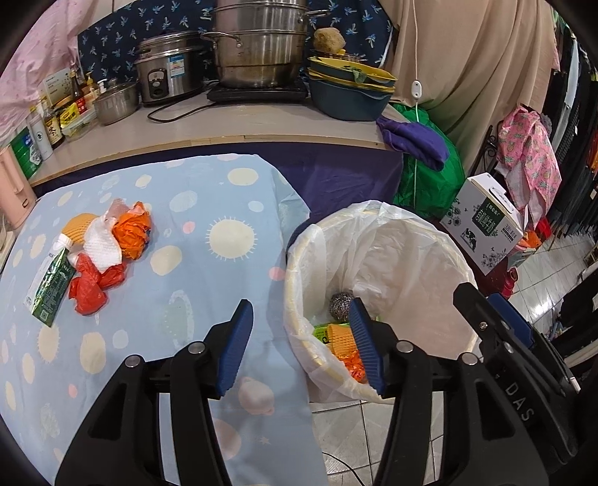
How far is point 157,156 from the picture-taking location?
0.401 m

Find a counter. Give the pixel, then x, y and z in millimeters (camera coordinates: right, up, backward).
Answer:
(243,127), at (-119, 244, -435)

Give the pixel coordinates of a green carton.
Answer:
[50,292]

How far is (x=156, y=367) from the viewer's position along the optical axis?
66 mm

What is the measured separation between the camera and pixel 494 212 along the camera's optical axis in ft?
1.700

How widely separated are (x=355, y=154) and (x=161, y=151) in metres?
0.481

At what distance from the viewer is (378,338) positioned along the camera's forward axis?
0.083 metres

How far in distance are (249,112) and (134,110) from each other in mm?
476

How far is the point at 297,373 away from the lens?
0.201 metres

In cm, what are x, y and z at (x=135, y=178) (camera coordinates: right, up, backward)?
(-31.4, 12.1, -34.5)

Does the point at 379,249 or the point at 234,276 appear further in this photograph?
the point at 379,249

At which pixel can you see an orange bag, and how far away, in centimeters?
(132, 234), 22.2 centimeters

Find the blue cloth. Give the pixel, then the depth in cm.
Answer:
(209, 209), 31.4 cm

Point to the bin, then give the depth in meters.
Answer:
[430, 232], 0.290 meters

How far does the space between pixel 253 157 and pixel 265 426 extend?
1.403ft

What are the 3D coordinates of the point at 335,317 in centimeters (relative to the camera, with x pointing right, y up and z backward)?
(6.8, -14.5, -42.1)

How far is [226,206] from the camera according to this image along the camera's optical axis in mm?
323

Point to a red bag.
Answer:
(89, 288)

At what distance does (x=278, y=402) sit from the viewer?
0.180 m

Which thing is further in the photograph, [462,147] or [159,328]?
[462,147]

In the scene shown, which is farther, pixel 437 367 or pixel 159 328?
pixel 159 328

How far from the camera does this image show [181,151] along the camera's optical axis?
1.337 feet

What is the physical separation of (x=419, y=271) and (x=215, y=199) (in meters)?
0.335
